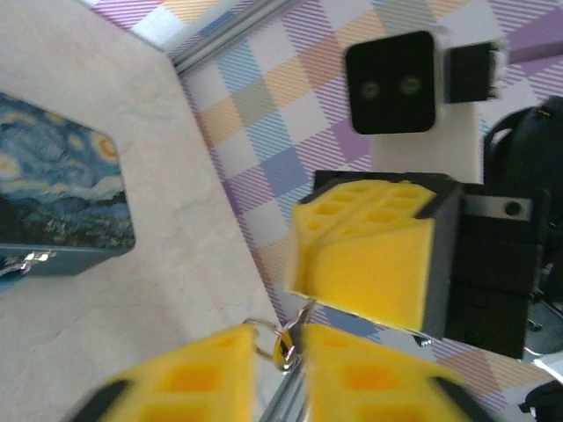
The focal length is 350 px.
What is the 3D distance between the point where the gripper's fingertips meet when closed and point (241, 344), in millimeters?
18

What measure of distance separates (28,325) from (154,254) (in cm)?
18.3

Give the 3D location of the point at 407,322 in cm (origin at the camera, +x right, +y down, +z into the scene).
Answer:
(3.7, 3.1, 9.8)

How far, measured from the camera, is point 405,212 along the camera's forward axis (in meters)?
0.109

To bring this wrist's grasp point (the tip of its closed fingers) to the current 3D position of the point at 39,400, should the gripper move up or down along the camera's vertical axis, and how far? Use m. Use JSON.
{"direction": "down", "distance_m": 0.114}

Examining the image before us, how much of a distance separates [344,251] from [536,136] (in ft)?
0.537

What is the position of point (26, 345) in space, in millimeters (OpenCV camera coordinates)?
(-202, 109, 277)

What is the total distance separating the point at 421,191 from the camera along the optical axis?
126 millimetres

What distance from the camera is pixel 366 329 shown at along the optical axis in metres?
0.733

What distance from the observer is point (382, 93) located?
15.3 centimetres

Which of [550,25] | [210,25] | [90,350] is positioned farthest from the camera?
[210,25]

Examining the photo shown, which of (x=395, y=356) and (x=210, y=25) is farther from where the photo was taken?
(x=210, y=25)

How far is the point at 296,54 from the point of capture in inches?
29.56

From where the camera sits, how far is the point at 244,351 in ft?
0.245

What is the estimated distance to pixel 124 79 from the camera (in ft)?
1.857

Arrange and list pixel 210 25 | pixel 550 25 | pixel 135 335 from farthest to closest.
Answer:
pixel 210 25 > pixel 550 25 > pixel 135 335

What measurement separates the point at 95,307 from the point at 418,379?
1.180 feet

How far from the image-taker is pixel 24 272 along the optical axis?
26.5cm

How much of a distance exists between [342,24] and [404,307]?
2.479 ft

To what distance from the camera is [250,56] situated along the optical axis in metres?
0.783

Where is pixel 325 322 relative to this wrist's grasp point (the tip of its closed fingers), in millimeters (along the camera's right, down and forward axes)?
(108, 207, 667)

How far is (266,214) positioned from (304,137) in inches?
7.59

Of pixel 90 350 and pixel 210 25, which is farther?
pixel 210 25

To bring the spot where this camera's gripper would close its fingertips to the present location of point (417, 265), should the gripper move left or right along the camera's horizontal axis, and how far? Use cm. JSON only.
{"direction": "right", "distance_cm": 3.9}

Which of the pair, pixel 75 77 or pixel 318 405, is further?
pixel 75 77

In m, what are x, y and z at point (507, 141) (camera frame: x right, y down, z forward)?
(0.135, -0.041, 0.200)

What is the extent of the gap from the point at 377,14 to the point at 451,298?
2.352 feet
